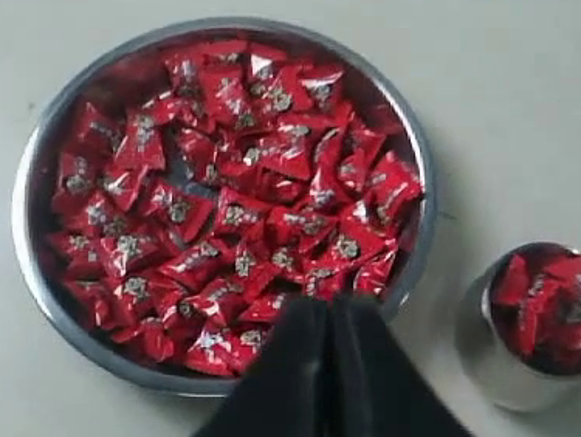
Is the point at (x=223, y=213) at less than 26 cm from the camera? no
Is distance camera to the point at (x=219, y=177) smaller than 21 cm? no
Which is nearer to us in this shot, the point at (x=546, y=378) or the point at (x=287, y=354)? point at (x=287, y=354)
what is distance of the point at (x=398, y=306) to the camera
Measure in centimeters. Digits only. 41.0
